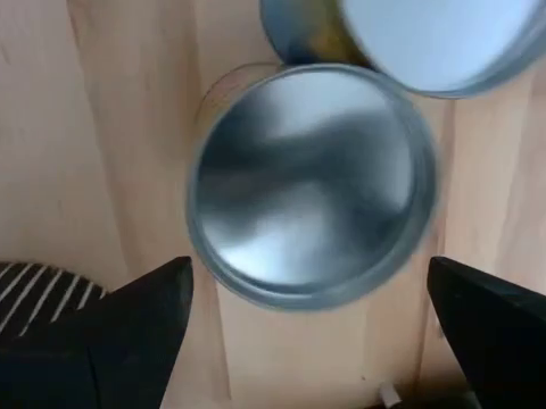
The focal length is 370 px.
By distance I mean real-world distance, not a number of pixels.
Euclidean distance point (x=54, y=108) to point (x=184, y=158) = 5.8 centimeters
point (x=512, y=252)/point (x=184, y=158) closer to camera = point (x=184, y=158)
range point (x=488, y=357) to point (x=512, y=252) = 19.1 centimeters
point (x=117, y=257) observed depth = 18.9 centimeters
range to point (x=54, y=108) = 16.0 centimeters
